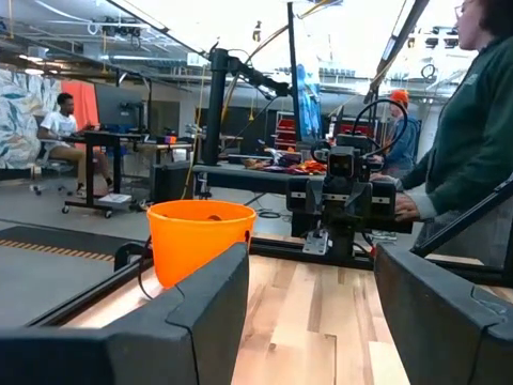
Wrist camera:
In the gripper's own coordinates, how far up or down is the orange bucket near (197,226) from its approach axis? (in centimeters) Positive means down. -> 16.2
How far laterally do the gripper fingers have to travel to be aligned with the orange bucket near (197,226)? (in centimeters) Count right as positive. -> -13.8
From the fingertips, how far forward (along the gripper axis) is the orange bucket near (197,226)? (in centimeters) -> 37.1
